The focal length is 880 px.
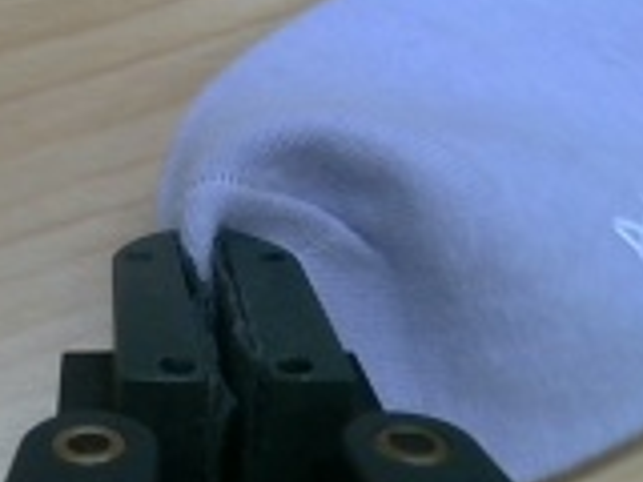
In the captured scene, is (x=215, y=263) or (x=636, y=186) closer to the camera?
(x=215, y=263)

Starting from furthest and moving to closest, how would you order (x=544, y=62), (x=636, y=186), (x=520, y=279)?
(x=544, y=62) > (x=636, y=186) > (x=520, y=279)

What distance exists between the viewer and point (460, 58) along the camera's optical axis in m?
0.158

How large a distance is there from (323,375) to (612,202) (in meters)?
0.073

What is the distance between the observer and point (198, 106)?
152 mm

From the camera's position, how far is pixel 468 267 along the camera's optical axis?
0.389ft

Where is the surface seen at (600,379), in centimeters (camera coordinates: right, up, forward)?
(3.5, -1.8, 12.4)

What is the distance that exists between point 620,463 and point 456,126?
0.170 feet

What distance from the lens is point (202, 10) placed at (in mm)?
164

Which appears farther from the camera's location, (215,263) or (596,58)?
(596,58)

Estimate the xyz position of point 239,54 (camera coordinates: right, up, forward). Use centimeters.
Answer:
(-1.5, 3.4, 16.1)

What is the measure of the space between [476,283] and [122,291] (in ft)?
0.159

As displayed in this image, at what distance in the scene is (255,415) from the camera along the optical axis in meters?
0.077

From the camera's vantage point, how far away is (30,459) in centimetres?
6.7

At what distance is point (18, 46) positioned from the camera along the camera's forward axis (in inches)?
5.93

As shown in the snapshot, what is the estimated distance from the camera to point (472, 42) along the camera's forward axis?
163mm

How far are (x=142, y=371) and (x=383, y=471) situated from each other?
22 millimetres

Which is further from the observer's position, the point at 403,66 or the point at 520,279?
the point at 403,66

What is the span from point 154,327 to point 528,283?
0.179ft

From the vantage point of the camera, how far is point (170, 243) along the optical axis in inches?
4.20

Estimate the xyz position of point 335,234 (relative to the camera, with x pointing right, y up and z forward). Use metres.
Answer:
(0.001, 0.001, 0.121)

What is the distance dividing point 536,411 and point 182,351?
0.057m

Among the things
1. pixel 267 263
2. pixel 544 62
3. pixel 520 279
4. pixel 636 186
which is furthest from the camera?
pixel 544 62
